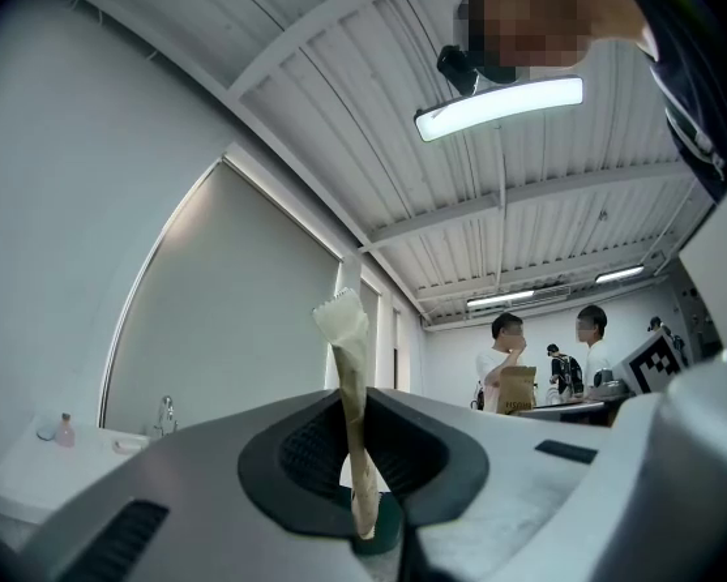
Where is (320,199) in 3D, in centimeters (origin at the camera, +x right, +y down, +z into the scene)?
(-43.6, -94.3, 187.4)

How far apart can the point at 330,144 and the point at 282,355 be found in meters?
1.78

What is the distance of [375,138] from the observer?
4.557 ft

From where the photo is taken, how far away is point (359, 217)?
7.117 feet

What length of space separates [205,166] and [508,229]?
3.09 m

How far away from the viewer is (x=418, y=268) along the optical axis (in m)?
3.04

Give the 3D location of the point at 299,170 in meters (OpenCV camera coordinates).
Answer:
(-0.527, -1.010, 1.442)

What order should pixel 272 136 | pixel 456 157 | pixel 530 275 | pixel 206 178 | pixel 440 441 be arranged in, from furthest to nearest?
pixel 530 275 > pixel 456 157 > pixel 272 136 > pixel 206 178 > pixel 440 441

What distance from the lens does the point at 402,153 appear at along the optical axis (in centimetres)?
148.9

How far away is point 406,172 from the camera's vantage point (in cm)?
166.0

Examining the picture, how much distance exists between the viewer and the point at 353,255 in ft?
7.48

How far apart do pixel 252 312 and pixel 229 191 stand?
912mm

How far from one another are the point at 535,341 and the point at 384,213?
394.9 centimetres

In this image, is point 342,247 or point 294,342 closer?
point 294,342

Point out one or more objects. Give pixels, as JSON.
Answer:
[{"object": "wrapper", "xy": [350, 389]}]

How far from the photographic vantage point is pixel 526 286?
3.10 meters

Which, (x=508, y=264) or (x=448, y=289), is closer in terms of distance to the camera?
(x=508, y=264)

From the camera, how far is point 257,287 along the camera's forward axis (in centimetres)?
131.4
